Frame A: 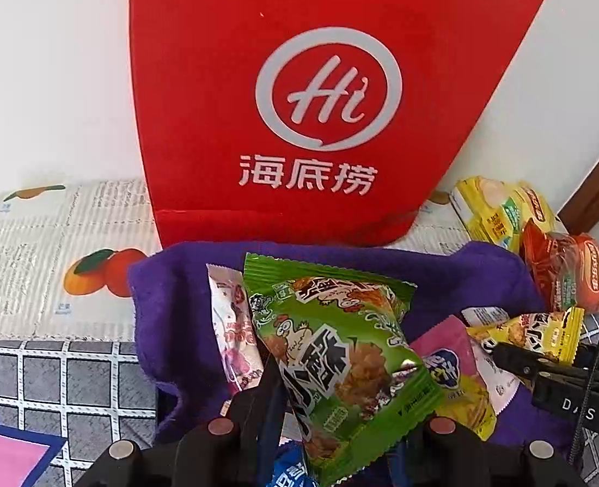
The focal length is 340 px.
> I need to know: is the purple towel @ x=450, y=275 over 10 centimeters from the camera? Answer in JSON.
{"answer": true}
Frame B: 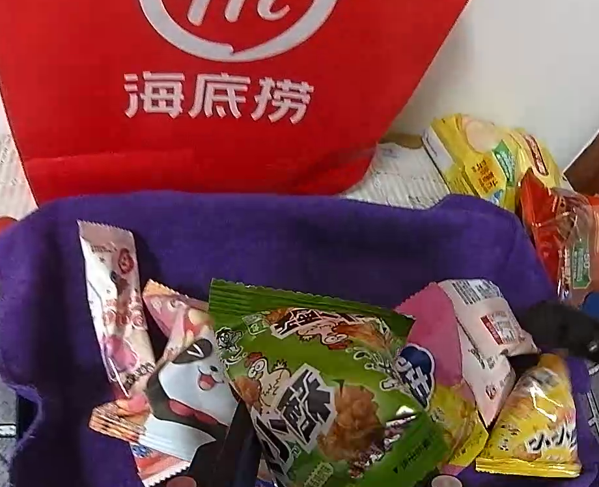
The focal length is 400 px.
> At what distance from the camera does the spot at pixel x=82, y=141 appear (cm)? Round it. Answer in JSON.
{"answer_cm": 19}
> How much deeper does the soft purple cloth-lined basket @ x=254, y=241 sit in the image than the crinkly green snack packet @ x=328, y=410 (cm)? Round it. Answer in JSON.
{"answer_cm": 15}
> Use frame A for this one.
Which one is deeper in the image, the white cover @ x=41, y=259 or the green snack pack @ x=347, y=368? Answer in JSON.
{"answer": "white cover"}
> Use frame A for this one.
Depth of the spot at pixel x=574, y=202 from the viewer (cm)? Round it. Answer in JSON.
{"answer_cm": 49}
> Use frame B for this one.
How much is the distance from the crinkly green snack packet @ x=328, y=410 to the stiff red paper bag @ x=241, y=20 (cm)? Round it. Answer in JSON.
{"answer_cm": 16}
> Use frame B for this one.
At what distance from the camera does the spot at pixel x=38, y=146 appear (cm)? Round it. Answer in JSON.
{"answer_cm": 18}
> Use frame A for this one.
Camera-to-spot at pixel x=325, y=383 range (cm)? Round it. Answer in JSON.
{"answer_cm": 8}
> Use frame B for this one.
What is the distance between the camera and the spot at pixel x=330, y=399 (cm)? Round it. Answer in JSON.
{"answer_cm": 8}
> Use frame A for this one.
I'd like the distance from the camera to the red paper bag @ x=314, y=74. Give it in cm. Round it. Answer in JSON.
{"answer_cm": 17}
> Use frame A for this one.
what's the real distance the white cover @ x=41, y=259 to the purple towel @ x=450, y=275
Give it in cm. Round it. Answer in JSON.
{"answer_cm": 38}
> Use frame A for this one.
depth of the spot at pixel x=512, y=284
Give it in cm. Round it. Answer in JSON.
{"answer_cm": 28}
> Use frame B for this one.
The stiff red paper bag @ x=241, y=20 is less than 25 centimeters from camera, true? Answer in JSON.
{"answer": true}
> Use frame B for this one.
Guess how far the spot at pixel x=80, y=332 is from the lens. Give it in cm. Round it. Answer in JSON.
{"answer_cm": 18}
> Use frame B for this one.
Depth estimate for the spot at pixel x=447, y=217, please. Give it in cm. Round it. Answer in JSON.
{"answer_cm": 28}
